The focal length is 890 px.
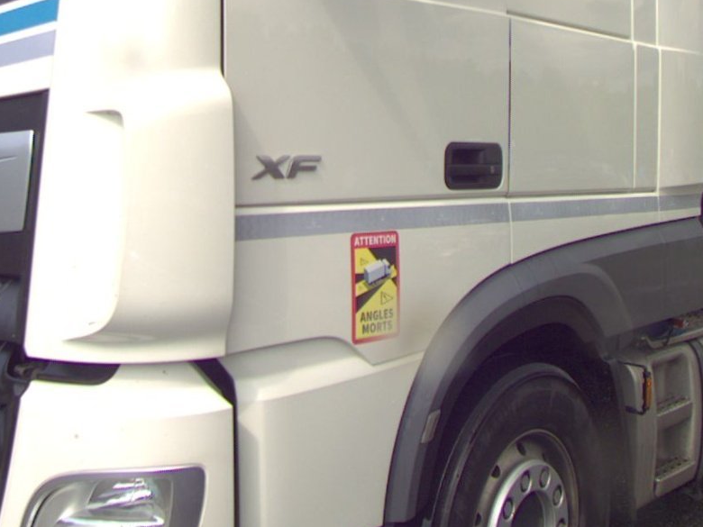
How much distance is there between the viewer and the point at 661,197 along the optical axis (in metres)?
3.22

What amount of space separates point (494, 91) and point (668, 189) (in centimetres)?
106

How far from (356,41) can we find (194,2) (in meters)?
0.34

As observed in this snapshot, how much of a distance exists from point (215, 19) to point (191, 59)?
0.10 meters

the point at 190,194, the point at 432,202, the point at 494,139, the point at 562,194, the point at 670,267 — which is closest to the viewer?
the point at 190,194

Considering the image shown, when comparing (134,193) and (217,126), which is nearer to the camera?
(134,193)

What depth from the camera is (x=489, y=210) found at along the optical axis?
2481 millimetres

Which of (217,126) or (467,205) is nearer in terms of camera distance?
(217,126)

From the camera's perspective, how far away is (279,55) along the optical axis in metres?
1.72

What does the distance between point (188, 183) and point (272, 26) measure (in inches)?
13.6

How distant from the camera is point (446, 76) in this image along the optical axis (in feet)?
7.32

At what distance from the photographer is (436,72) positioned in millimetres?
2240

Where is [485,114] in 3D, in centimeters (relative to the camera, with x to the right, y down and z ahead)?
(36, -39, 247)

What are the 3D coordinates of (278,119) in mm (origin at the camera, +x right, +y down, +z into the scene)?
(-136, -255, 1636)

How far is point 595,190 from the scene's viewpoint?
2.84 meters

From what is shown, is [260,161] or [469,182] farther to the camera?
[469,182]

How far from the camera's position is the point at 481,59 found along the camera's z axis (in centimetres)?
234

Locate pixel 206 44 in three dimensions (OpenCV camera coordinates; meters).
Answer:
(-0.31, -0.45, 1.86)

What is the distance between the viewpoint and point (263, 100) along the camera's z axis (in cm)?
161

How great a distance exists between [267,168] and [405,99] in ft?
1.62

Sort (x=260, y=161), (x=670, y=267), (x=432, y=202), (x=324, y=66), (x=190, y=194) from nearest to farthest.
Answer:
(x=260, y=161), (x=324, y=66), (x=190, y=194), (x=432, y=202), (x=670, y=267)

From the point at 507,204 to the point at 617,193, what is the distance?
0.60m

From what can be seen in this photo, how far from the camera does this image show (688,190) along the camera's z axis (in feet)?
11.0
